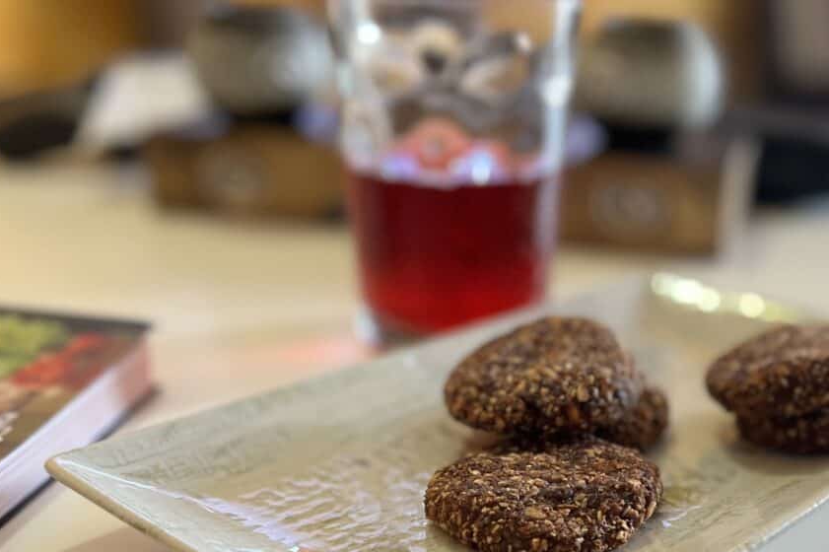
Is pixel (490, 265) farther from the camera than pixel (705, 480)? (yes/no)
yes
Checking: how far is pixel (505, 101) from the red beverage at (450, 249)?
57 mm
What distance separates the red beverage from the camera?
596 mm
